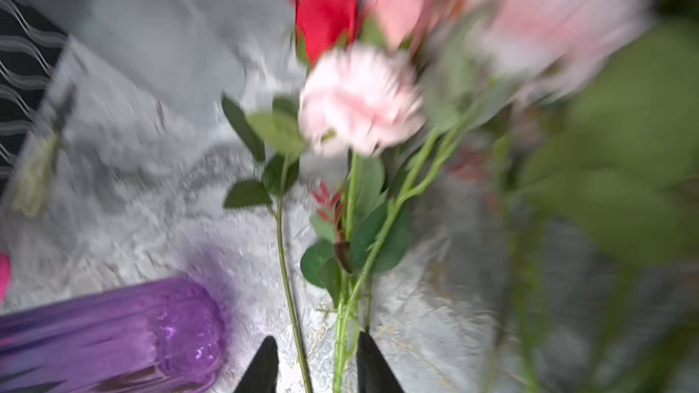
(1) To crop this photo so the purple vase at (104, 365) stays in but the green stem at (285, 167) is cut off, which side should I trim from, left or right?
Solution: Right
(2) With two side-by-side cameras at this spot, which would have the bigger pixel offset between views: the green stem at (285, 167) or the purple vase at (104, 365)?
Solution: The purple vase
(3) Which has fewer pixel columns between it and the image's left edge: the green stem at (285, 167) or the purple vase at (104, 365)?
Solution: The purple vase
